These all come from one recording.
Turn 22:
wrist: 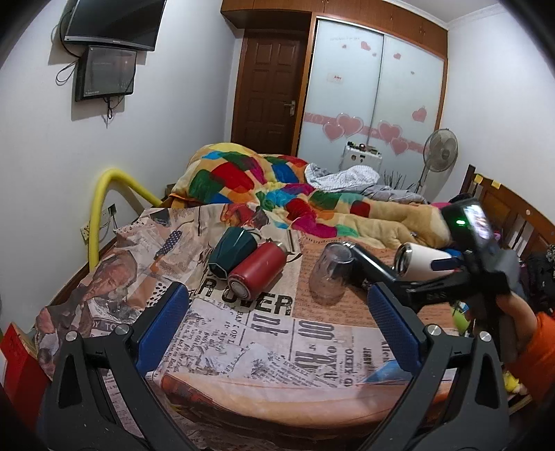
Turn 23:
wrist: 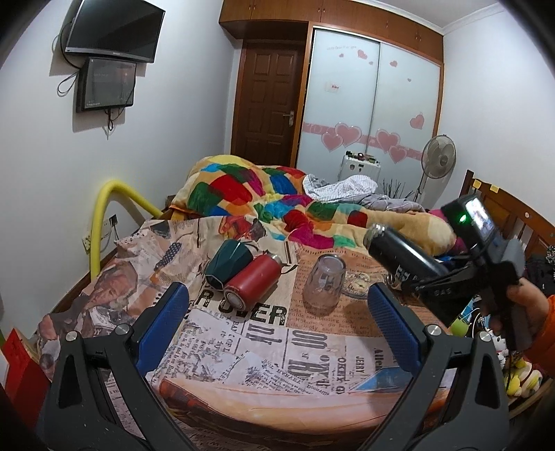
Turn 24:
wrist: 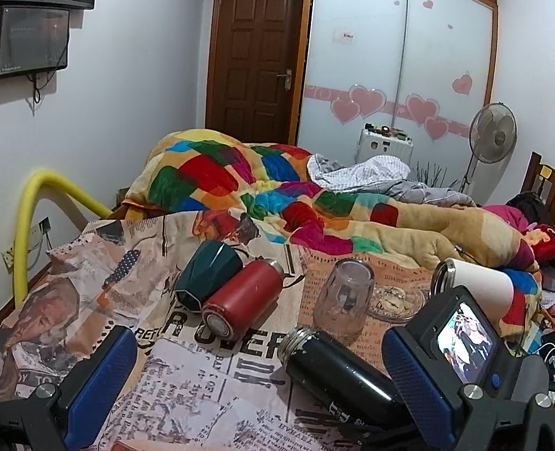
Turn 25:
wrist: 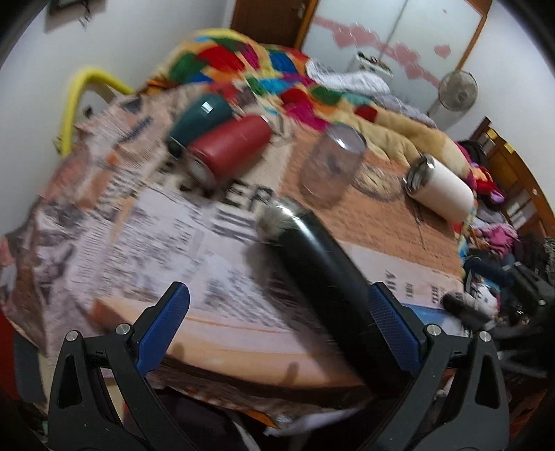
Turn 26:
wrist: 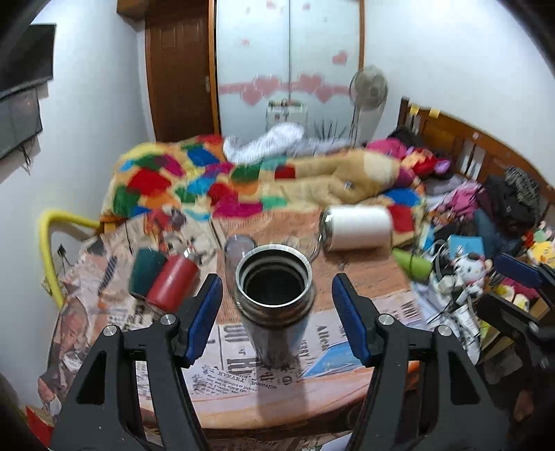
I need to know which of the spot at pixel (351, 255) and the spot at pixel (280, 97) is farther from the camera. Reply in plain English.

The spot at pixel (280, 97) sits farther back.

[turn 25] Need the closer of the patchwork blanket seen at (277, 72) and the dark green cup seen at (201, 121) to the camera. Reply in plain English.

The dark green cup is in front.

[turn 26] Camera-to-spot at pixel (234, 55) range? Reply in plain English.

Close to 1530 millimeters.

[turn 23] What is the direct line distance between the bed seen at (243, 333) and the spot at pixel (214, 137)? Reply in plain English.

~2600 millimeters

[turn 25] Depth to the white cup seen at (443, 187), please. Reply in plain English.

Roughly 267 millimeters from the viewpoint.

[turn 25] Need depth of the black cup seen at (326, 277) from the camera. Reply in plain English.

168 millimeters or so.

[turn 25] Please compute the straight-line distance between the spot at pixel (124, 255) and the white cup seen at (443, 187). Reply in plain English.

About 452 millimeters, straight-line.

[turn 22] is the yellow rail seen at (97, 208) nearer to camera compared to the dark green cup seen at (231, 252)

No

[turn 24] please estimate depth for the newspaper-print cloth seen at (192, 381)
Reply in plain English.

That's 280 millimeters.

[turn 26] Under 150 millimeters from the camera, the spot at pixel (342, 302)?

Yes

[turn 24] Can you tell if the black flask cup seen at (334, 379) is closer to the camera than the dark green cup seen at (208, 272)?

Yes

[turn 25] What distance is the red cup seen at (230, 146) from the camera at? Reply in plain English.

Maybe 224 millimeters.

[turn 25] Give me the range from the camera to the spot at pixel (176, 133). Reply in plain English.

Roughly 222 millimeters from the viewpoint.

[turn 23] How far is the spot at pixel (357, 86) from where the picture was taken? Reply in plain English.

It's 1736 millimeters away.

